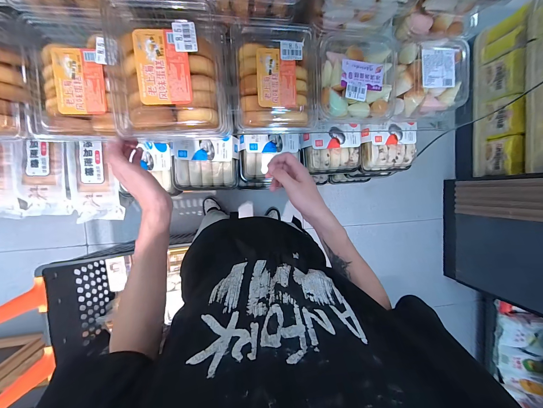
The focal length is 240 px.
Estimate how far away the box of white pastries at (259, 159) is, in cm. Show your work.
Edges: (239, 157), (299, 157)
True size: about 15.0 cm
Apparent size = 299 - 239 = 60 px
Depth = focal length * true size / apparent size = 240 * 15.0 / 60 = 60.0 cm
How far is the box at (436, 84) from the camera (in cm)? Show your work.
Edges: (431, 40), (431, 115)
True size: about 14.8 cm
Apparent size = 115 - 40 = 75 px
Depth = focal length * true size / apparent size = 240 * 14.8 / 75 = 47.4 cm
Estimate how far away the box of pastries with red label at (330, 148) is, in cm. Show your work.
Edges: (301, 144), (361, 144)
True size: about 15.5 cm
Apparent size = 361 - 301 = 60 px
Depth = focal length * true size / apparent size = 240 * 15.5 / 60 = 62.0 cm
